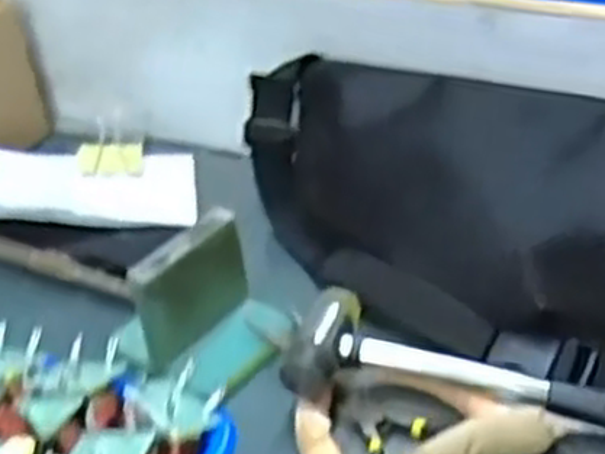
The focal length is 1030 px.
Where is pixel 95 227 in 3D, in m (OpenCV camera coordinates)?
(-0.120, 0.000, 0.607)

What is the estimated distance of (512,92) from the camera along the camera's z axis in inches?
22.36

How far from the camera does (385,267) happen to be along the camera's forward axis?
0.538 m

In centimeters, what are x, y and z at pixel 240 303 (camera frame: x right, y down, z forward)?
(-3.3, 4.1, 54.6)

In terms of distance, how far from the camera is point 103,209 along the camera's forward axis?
26.36 inches

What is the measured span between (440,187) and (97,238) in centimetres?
20.5

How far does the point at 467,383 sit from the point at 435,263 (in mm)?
79

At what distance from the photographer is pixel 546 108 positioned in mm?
551

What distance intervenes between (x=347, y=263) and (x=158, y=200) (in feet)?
0.563

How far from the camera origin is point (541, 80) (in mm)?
565

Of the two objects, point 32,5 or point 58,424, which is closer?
point 58,424

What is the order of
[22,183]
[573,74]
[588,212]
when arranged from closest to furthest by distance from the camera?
[588,212]
[573,74]
[22,183]

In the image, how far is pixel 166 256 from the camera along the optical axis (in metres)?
0.495

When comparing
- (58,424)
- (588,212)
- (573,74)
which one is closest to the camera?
(58,424)

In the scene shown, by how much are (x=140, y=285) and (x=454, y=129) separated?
0.185 meters

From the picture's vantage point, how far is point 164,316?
0.497 m

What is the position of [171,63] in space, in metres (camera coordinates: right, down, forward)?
(-0.085, -0.107, 0.681)

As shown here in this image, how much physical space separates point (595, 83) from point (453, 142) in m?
0.089

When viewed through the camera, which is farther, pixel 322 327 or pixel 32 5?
pixel 32 5

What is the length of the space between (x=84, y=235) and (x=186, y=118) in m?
0.132

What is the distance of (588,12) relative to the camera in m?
0.539

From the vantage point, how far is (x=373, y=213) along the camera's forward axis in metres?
0.545

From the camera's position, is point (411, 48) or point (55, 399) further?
point (411, 48)
